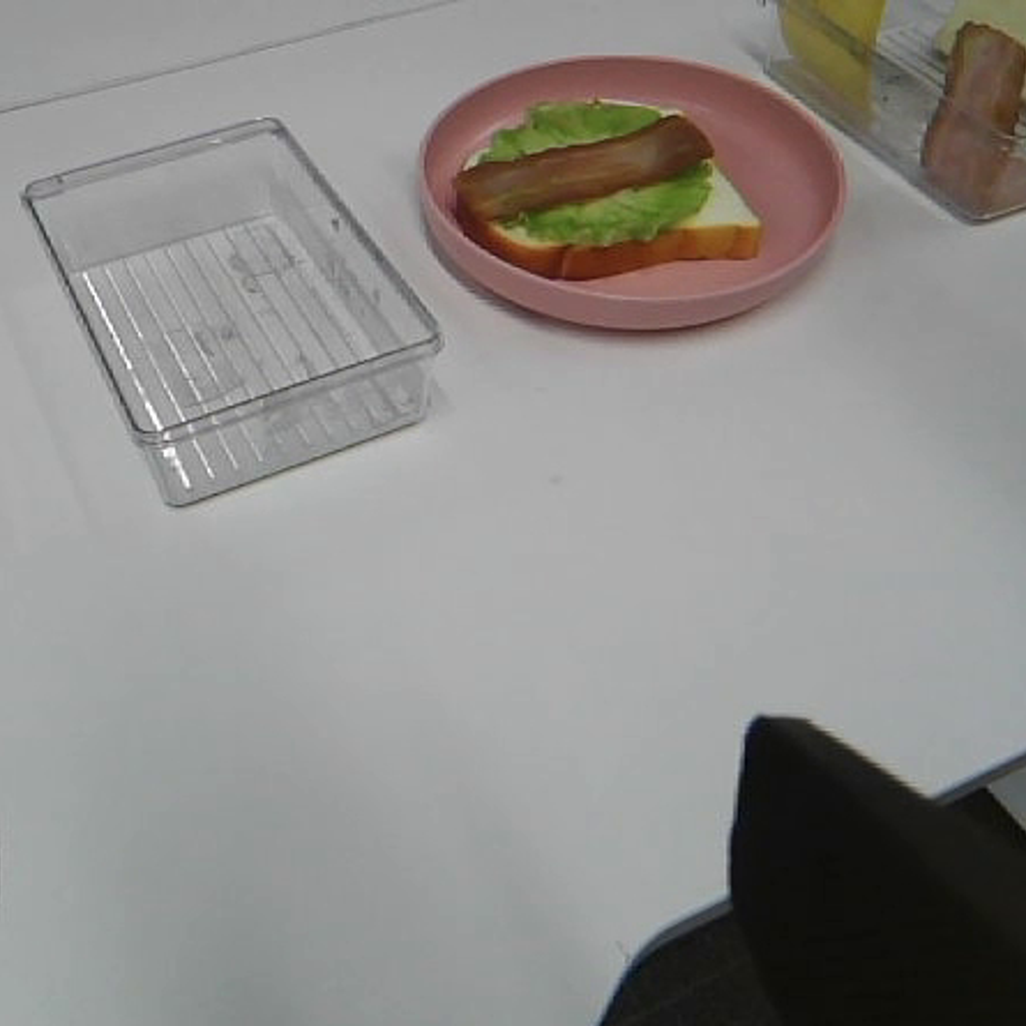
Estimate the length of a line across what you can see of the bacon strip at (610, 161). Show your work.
Actual span ≈ 12.6 cm
Edge pixels: (460, 199), (704, 138)
Apparent span = √((704 - 460)² + (199 - 138)²) = 252 px
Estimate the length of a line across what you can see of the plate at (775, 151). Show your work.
Actual span ≈ 20.3 cm
Edge pixels: (420, 192), (845, 192)
Apparent span = 845 - 420 = 425 px
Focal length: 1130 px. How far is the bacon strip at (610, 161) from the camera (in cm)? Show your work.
Depth = focal length × actual span / apparent span = 1130 × 12.6 / 252 = 56.5 cm
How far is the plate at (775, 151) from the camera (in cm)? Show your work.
Depth = focal length × actual span / apparent span = 1130 × 20.3 / 425 = 54.0 cm
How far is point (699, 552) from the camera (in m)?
0.451
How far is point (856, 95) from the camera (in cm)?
62.4
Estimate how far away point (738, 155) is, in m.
0.607
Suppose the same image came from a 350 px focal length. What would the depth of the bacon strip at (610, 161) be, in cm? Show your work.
Depth = focal length × actual span / apparent span = 350 × 12.6 / 252 = 17.5 cm
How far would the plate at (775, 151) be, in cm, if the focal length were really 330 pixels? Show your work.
Depth = focal length × actual span / apparent span = 330 × 20.3 / 425 = 15.8 cm
